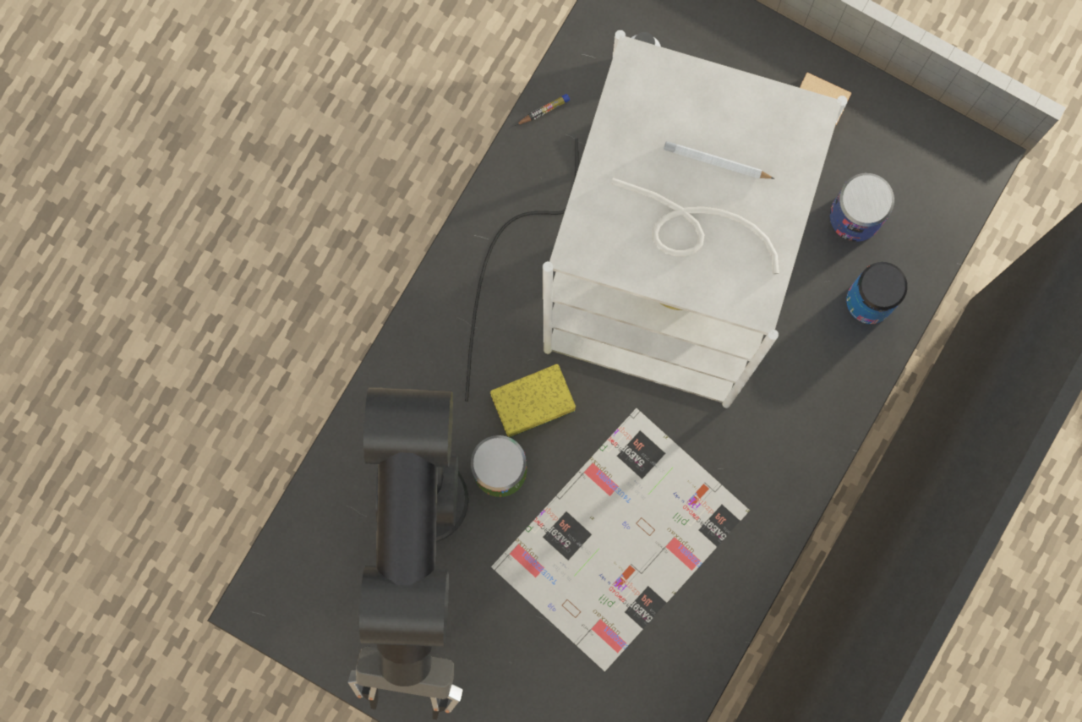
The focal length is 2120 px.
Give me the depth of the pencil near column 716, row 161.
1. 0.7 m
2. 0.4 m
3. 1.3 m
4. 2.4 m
4

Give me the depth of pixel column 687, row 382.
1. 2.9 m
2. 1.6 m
1

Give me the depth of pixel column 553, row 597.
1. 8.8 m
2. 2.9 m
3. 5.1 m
2

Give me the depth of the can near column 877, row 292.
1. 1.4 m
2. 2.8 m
2

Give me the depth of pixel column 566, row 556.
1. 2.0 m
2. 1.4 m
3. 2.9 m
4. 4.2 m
3

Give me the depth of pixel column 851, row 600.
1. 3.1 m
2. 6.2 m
1

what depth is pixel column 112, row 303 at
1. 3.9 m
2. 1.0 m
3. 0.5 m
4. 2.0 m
1

